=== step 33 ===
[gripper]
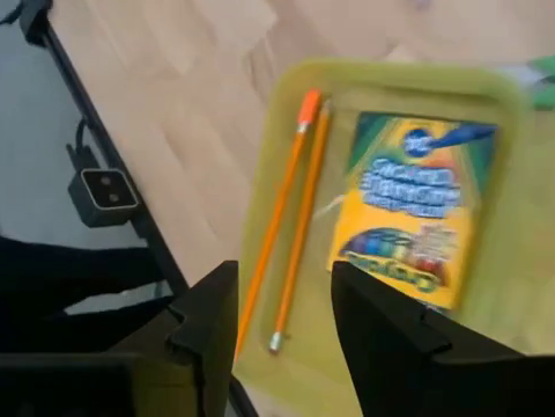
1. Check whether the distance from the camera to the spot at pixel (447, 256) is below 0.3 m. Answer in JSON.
{"estimate": true}
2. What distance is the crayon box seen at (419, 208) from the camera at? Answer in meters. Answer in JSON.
{"estimate_m": 0.211}
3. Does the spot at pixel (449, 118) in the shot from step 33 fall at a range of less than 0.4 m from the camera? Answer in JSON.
{"estimate": true}
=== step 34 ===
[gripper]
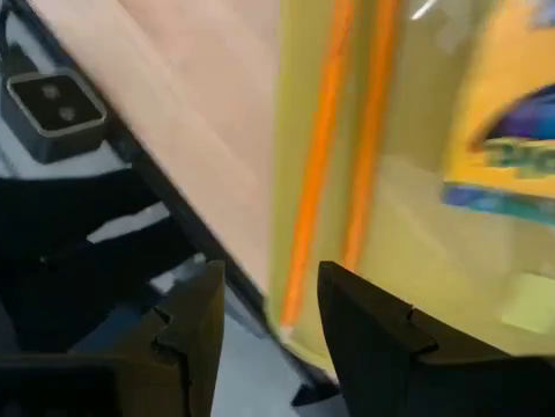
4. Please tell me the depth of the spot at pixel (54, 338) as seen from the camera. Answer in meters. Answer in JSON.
{"estimate_m": 0.623}
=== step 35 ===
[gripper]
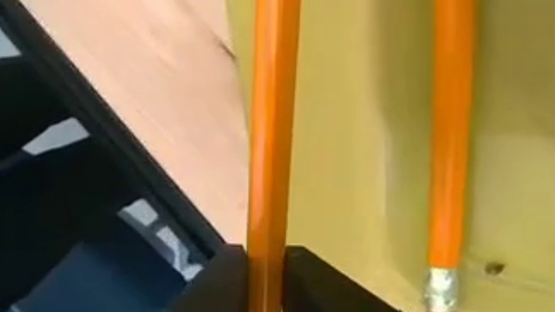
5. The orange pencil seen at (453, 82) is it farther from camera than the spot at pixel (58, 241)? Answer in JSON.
{"estimate": false}
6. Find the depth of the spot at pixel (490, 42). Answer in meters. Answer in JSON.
{"estimate_m": 0.103}
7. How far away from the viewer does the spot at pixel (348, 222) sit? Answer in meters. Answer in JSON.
{"estimate_m": 0.138}
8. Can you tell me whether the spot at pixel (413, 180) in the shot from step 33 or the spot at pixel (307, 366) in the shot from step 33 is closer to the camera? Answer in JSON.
{"estimate": "spot at pixel (413, 180) in the shot from step 33"}
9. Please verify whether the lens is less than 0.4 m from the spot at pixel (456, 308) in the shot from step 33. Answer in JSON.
{"estimate": true}
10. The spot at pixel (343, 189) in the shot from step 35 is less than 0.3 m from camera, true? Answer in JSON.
{"estimate": true}
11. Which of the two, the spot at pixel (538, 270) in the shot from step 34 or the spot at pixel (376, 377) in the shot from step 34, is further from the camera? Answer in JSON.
{"estimate": "spot at pixel (538, 270) in the shot from step 34"}
